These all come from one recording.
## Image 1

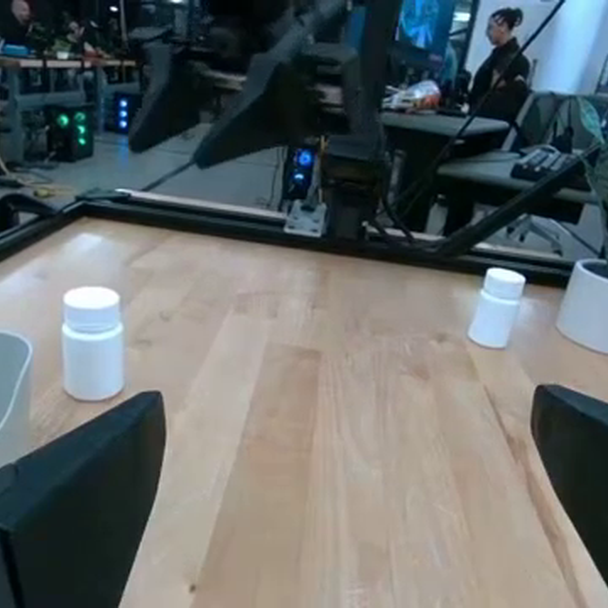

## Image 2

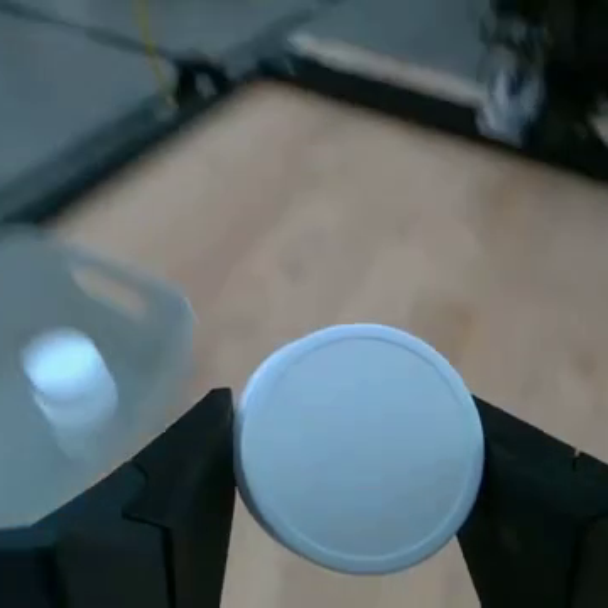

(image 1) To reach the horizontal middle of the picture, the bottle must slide right.
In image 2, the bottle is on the left.
